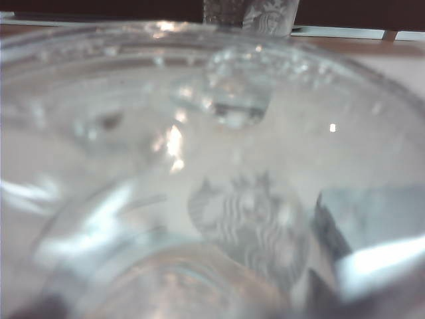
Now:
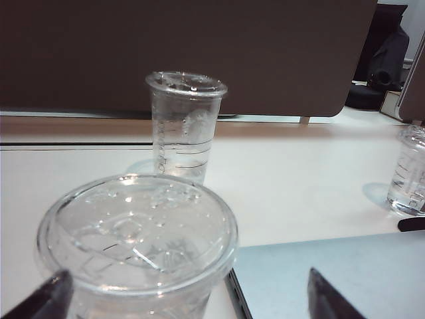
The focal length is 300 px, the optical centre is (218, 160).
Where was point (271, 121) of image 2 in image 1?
[344, 36]
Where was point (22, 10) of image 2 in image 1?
out of view
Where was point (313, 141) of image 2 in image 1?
[403, 62]
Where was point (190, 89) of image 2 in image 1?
out of view
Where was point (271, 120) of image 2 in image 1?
[344, 35]
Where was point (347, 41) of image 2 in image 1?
out of view
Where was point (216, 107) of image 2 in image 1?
out of view
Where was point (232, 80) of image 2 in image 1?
out of view
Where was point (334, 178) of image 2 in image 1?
out of view
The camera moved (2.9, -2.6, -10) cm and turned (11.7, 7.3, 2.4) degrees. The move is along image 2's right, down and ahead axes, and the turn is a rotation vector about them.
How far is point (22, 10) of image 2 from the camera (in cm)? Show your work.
In image 1: out of view, so can't triangulate
Estimated depth: about 48.9 cm
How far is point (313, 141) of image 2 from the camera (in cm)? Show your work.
In image 1: (403, 62)
Lens distortion: small
Without the rotation = (403, 62) rotated by (-11.7, -7.3, -2.4) degrees = (345, 124)
Parallax in x = 345 - 313 = 32 px
Pixels from centre = 345 - 218 = 127 px
Depth = (focal length * move right - pixels from centre * move ahead) / parallax = (300 * 2.9 - 127 * (-10)) / 32 = (870 - (-1270)) / 32 = 2140 / 32 = 66.9 cm
